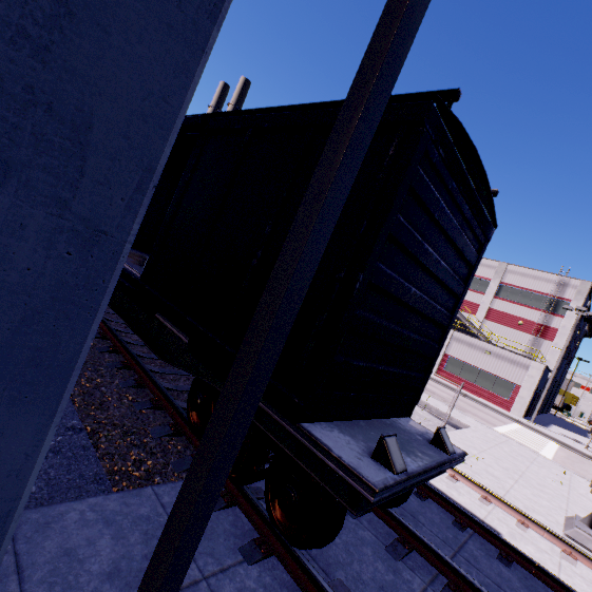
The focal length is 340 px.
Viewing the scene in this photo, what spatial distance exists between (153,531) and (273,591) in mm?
1287

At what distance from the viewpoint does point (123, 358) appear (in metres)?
6.91

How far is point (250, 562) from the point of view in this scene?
3.35 m

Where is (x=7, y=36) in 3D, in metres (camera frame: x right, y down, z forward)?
(-1.12, -1.01, 1.40)

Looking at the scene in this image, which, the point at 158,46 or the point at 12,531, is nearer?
the point at 158,46

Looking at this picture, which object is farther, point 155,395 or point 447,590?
point 155,395

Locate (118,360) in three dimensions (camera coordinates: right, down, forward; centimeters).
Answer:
(-352, 129, 691)

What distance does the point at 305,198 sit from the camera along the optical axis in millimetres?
2047

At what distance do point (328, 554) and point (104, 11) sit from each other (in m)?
5.02

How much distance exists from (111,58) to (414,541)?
5923 mm

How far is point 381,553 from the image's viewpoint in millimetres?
4231

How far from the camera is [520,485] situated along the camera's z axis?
926cm

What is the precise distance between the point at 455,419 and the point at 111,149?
17188 millimetres

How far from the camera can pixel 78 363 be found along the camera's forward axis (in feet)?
6.36

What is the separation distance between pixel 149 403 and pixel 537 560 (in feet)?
23.5

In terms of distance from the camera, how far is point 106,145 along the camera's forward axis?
171 centimetres

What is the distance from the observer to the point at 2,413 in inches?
69.4

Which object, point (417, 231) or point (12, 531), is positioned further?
point (417, 231)

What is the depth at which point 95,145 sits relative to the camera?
1684 millimetres

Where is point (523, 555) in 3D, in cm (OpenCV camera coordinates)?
(366, 415, 513)

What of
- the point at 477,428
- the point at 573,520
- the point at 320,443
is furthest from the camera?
the point at 477,428

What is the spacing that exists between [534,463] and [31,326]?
16.6 metres

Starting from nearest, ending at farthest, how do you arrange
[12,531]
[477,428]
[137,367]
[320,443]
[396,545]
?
[12,531] → [320,443] → [396,545] → [137,367] → [477,428]
